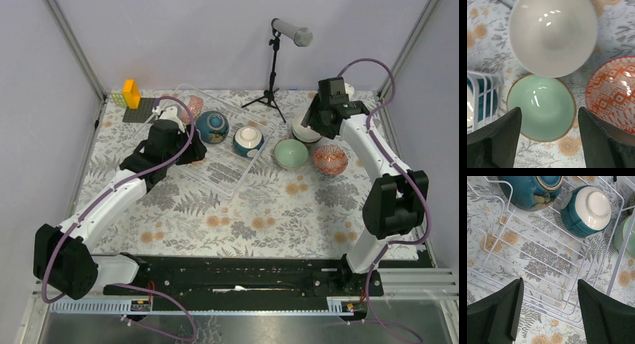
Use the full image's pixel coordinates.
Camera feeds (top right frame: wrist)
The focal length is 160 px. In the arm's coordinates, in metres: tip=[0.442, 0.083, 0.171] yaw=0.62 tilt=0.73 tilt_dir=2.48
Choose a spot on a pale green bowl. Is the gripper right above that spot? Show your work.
Pale green bowl: at (541, 107)
Spot straight below the gripper: (567, 90)
Gap right in the picture ≈ -0.056 m
Gap up in the picture ≈ -0.044 m
Picture right, in the arm's axes = (cos(yaw), sin(yaw)) = (cos(0.62), sin(0.62)) = (0.814, 0.581)
Picture up, in the arm's axes = (-sin(yaw), cos(yaw)) = (-0.581, 0.814)
Move = gap right × picture right + gap up × picture up = -0.056 × (0.814, 0.581) + (-0.044) × (-0.581, 0.814) = (-0.020, -0.068) m
New position = tip + move = (0.442, 0.083) + (-0.020, -0.068) = (0.422, 0.015) m
Distance to move = √((-0.020)² + (-0.068)²) = 0.071 m
Lined up (within 0.02 m)? 0.071 ≥ 0.02, so no
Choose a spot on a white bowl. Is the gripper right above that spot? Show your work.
White bowl: at (553, 35)
Spot straight below the gripper: (567, 90)
Gap right in the picture ≈ -0.014 m
Gap up in the picture ≈ 0.077 m
Picture right, in the arm's axes = (cos(yaw), sin(yaw)) = (cos(0.62), sin(0.62)) = (0.814, 0.581)
Picture up, in the arm's axes = (-sin(yaw), cos(yaw)) = (-0.581, 0.814)
Move = gap right × picture right + gap up × picture up = -0.014 × (0.814, 0.581) + 0.077 × (-0.581, 0.814) = (-0.056, 0.055) m
New position = tip + move = (0.442, 0.083) + (-0.056, 0.055) = (0.386, 0.138) m
Distance to move = √((-0.056)² + 0.055²) = 0.078 m
Lined up (within 0.02 m)? 0.078 ≥ 0.02, so no
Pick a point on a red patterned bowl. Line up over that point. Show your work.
Red patterned bowl: at (628, 94)
Spot straight below the gripper: (567, 90)
Gap right in the picture ≈ 0.100 m
Gap up in the picture ≈ -0.012 m
Picture right, in the arm's axes = (cos(yaw), sin(yaw)) = (cos(0.62), sin(0.62)) = (0.814, 0.581)
Picture up, in the arm's axes = (-sin(yaw), cos(yaw)) = (-0.581, 0.814)
Move = gap right × picture right + gap up × picture up = 0.100 × (0.814, 0.581) + (-0.012) × (-0.581, 0.814) = (0.088, 0.048) m
New position = tip + move = (0.442, 0.083) + (0.088, 0.048) = (0.530, 0.131) m
Distance to move = √(0.088² + 0.048²) = 0.100 m
Already lined up (within 0.02 m)? 0.100 ≥ 0.02, so no
